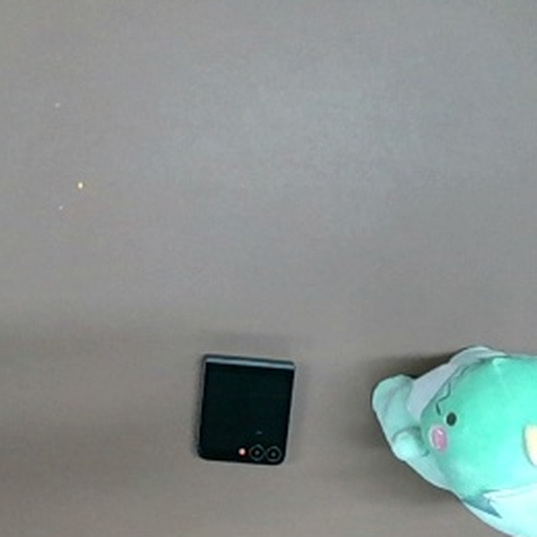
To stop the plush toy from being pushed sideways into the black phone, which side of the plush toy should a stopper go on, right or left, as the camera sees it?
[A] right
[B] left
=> B
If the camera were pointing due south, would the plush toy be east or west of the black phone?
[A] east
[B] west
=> B
